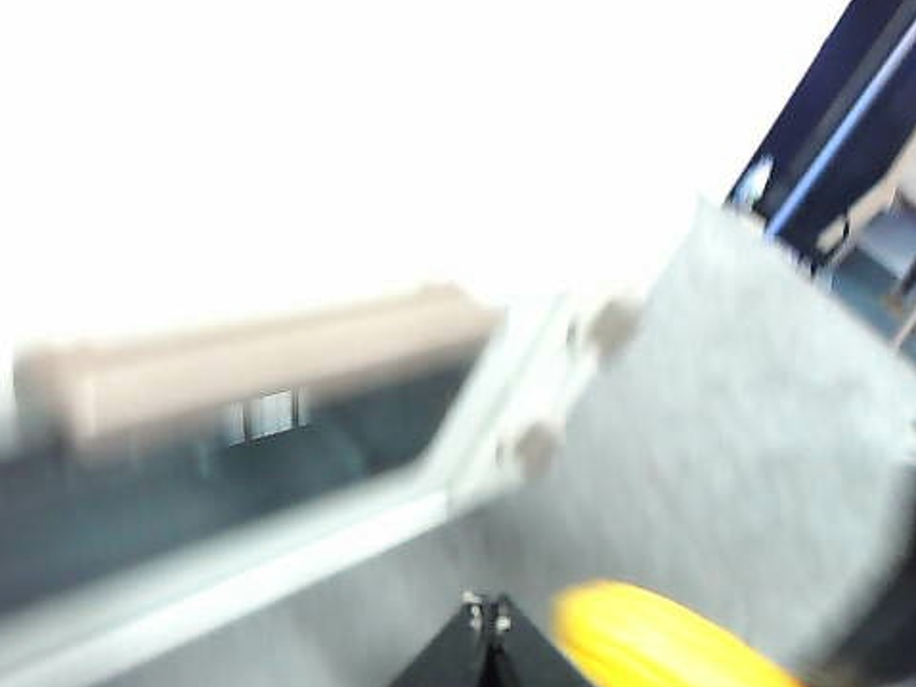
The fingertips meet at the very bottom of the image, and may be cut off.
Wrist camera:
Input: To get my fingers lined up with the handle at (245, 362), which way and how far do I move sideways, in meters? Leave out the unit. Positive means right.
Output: -0.057
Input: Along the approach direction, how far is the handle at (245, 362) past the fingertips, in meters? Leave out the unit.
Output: 0.089
